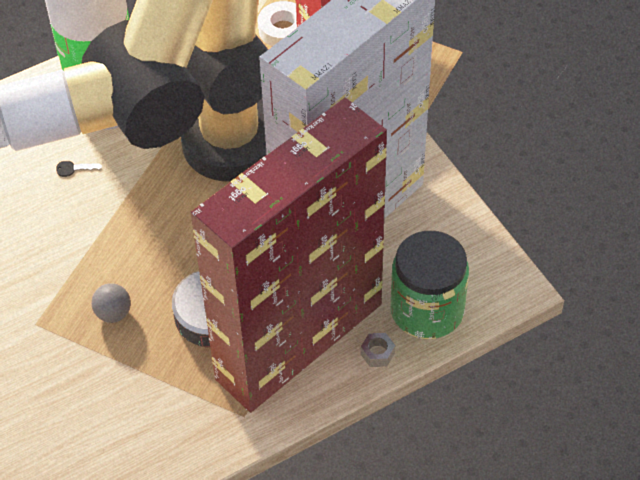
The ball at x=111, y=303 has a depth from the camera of 1.60m.
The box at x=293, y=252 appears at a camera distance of 1.41m.
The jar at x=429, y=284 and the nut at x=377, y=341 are 0.11m apart.
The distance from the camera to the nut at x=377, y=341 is 1.60m.
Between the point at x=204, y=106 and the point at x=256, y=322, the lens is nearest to the point at x=256, y=322.
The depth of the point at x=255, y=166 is 1.37m.
